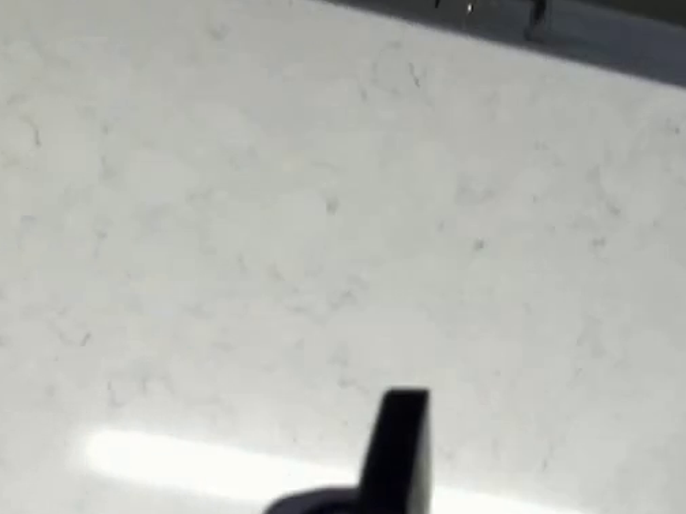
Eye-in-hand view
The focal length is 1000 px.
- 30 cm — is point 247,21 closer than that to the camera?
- No
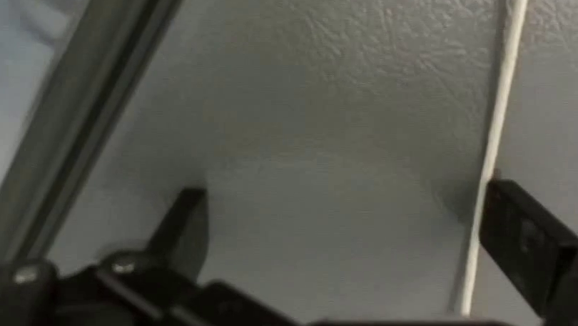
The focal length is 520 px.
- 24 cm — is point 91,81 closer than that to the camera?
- Yes
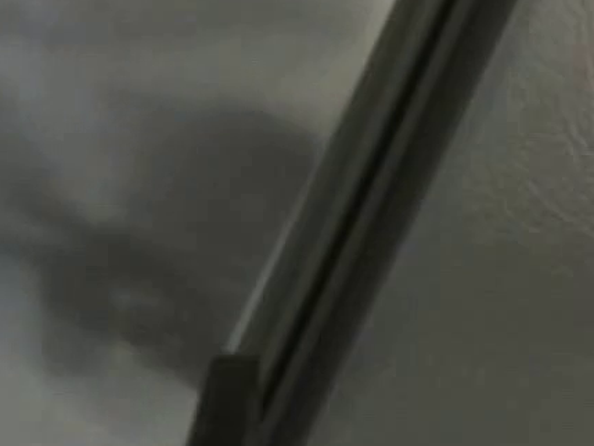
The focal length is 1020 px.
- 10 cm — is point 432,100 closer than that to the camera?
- No
